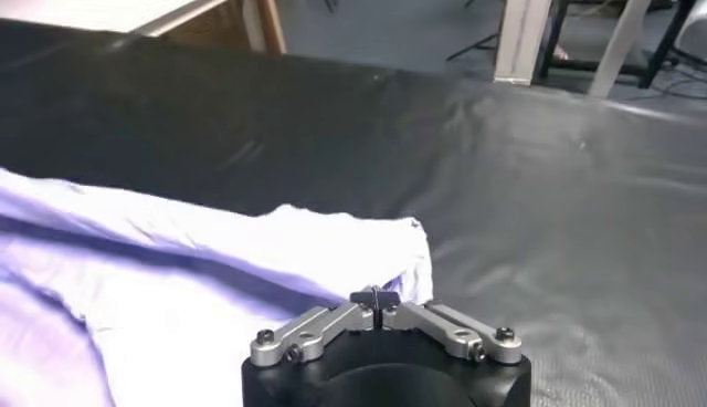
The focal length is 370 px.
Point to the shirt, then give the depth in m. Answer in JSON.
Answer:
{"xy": [199, 299], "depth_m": 0.294}

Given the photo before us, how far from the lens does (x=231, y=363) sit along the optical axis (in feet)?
0.867

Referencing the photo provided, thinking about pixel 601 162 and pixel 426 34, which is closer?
pixel 601 162

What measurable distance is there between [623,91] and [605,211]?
2072 millimetres

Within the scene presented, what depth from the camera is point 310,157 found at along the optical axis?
1.395ft

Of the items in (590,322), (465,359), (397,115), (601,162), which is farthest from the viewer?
(397,115)

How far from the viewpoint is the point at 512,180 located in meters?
0.376

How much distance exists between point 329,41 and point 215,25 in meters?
1.594

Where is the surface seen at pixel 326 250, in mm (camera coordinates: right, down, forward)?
(-21, 30, 270)

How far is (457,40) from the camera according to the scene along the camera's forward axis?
2.511 metres

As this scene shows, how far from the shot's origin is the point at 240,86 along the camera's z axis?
1.827 ft

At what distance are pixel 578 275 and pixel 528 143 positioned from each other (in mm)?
178

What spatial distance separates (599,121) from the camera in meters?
0.433

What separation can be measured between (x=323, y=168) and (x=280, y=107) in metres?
0.151

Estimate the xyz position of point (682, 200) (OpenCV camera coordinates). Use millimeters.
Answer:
(309, -9, 341)

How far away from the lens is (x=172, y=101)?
0.543 meters

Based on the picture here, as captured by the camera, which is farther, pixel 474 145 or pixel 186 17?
pixel 186 17

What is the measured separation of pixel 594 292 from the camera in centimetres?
28.4
